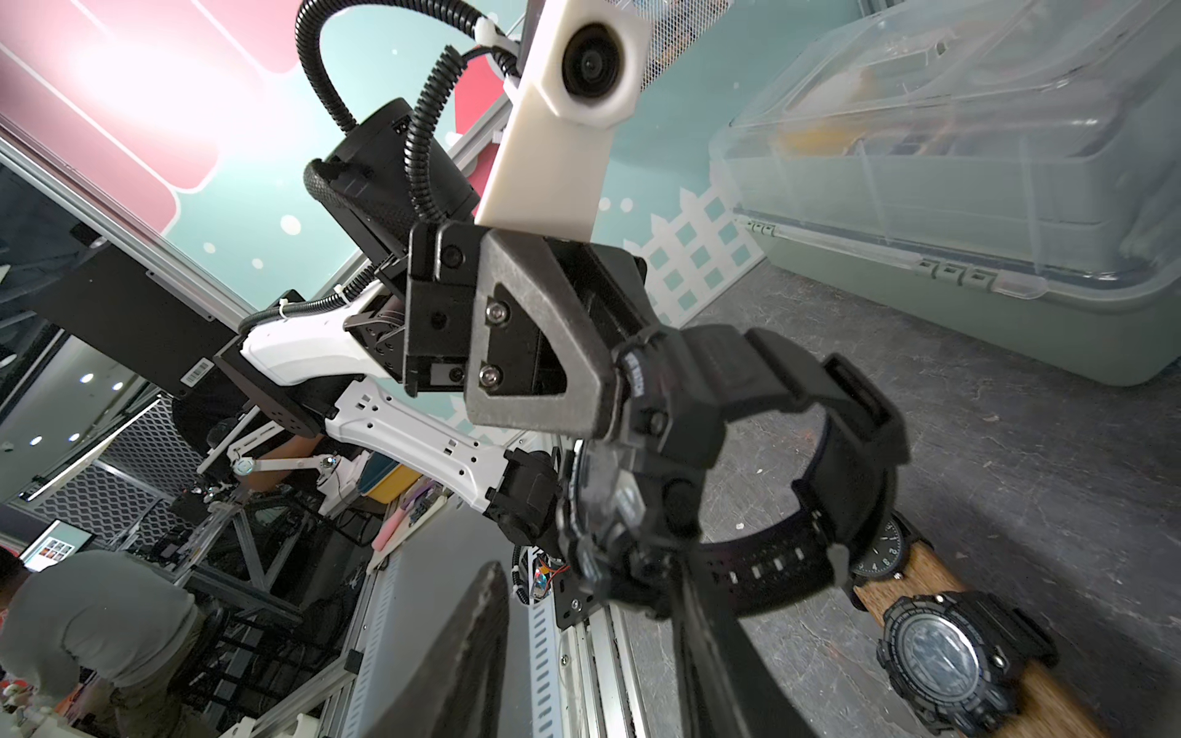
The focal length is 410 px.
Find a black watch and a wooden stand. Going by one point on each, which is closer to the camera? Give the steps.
Black watch: at (957, 644), depth ≈ 20.1 cm
Wooden stand: at (1052, 716), depth ≈ 17.9 cm
Compare the depths: 17.9 < 20.1
Answer: wooden stand
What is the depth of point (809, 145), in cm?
38.9
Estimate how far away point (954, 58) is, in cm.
30.2
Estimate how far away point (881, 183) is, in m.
0.34
